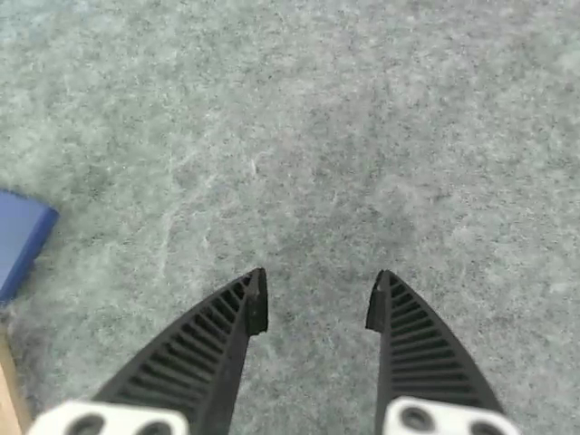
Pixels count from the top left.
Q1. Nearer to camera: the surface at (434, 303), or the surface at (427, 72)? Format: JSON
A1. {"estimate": "surface at (434, 303)"}

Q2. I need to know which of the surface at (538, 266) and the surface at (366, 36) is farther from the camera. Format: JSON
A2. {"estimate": "surface at (366, 36)"}

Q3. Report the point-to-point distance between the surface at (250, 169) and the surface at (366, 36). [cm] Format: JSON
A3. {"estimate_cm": 10.1}

